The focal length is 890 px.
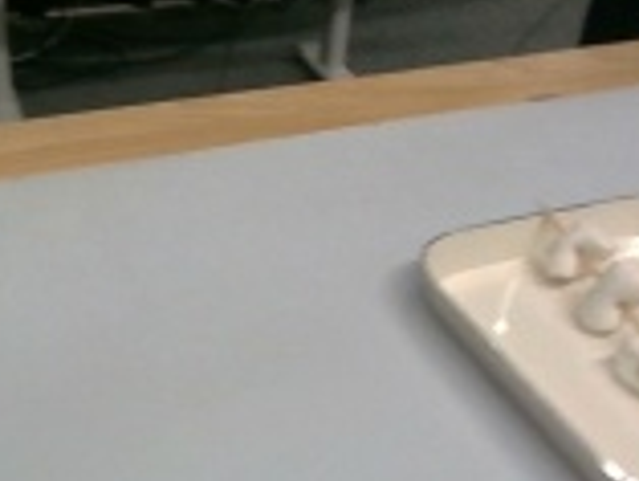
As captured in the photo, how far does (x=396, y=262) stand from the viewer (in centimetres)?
39.2

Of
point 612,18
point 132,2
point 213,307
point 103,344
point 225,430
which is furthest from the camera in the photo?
point 132,2

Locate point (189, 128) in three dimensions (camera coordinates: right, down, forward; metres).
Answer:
(-0.077, -0.066, 0.512)

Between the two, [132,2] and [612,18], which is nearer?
[612,18]

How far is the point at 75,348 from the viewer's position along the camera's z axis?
0.323 meters

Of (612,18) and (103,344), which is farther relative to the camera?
(612,18)

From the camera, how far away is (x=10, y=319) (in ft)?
1.086

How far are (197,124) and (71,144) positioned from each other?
77mm

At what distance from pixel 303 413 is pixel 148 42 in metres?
1.845

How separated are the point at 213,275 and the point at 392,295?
7.4cm

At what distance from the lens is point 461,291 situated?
0.377m

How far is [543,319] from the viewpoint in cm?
36.9

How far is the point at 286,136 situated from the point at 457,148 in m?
0.098

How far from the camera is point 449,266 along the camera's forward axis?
1.252 feet

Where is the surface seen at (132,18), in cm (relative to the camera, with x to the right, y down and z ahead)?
(-46.7, -55.1, 213.9)

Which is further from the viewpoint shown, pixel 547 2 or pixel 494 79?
pixel 547 2

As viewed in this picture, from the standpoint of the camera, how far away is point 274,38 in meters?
2.118

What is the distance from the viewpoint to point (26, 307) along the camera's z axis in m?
0.338

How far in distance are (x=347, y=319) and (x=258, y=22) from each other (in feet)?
6.359

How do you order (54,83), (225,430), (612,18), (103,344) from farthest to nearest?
(54,83) > (612,18) > (103,344) > (225,430)

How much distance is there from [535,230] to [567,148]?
0.115m

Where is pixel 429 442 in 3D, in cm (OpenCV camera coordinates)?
(3.6, 6.8, 30.8)

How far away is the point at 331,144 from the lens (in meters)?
0.475
